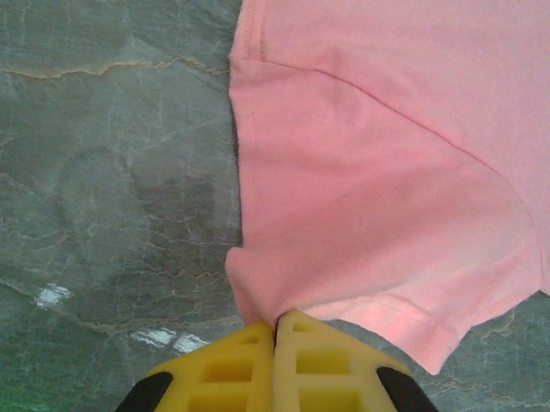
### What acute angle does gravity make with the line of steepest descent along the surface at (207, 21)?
90°

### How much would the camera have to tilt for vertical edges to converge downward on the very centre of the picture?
15°

